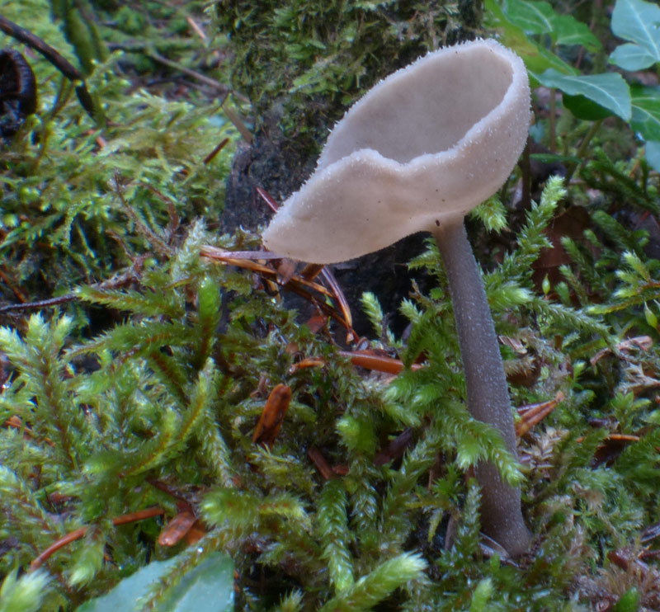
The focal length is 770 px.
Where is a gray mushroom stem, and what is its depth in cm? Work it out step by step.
Position in the image: (483, 383)
Edge pixels: (453, 219), (512, 553)
Span in the image = √((512 - 453)² + (553 - 219)²) = 339 px
Physical span ≈ 4.8 cm
Distance = focal length × physical span / span in the image = 770 × 4.8 / 339 = 10.9 cm
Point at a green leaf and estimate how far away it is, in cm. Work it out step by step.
Position in the image: (594, 89)
Edge pixels: (539, 75), (629, 101)
Span in the image = √((629 - 539)² + (101 - 75)²) = 94 px
Physical span ≈ 1.8 cm
Distance = focal length × physical span / span in the image = 770 × 1.8 / 94 = 14.7 cm
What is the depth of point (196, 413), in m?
0.110
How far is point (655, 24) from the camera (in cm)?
16.6
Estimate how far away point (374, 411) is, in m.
0.121
